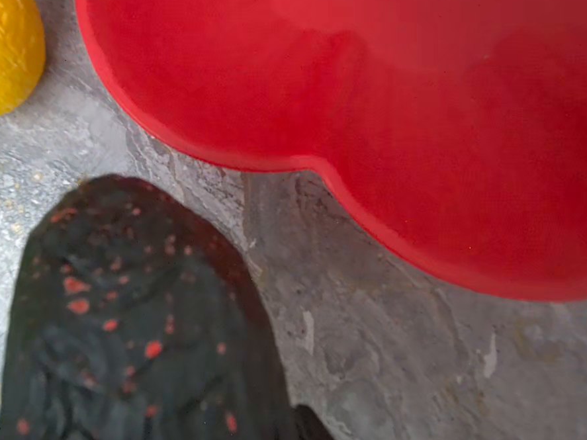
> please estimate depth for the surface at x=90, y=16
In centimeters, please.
10.1 cm
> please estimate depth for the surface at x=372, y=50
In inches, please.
6.3 in
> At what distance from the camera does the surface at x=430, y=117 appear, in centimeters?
15.2 cm
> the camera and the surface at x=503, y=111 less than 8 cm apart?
no
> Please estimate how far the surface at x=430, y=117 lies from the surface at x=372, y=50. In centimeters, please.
2.9 cm
